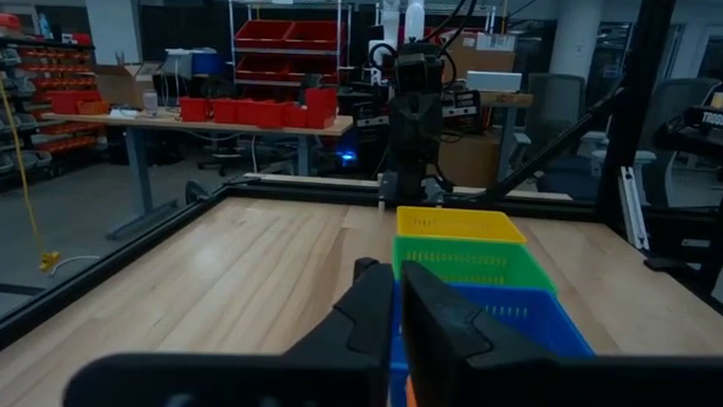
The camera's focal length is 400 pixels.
<question>distance from camera to the point at (655, 333)?</question>
<answer>about 417mm</answer>
<question>Which is the closer of the two, the point at (150, 296) or the point at (687, 267)?</question>
<answer>the point at (150, 296)</answer>
<question>How far off is the point at (96, 161) from whoever took this picture?</question>
<answer>about 4523mm</answer>
<question>Next: depth of the point at (65, 149) minus depth of the point at (620, 323).</question>
<answer>about 3788mm</answer>
<question>How far is the point at (620, 323) away from the point at (0, 122)?</question>
<answer>about 4694mm</answer>
<question>Checking: how far is the point at (0, 122) from my camera right now?</question>
<answer>about 3488mm</answer>
<question>I'm wondering how far the point at (65, 149) is from the point at (96, 161).</question>
<answer>about 346mm</answer>
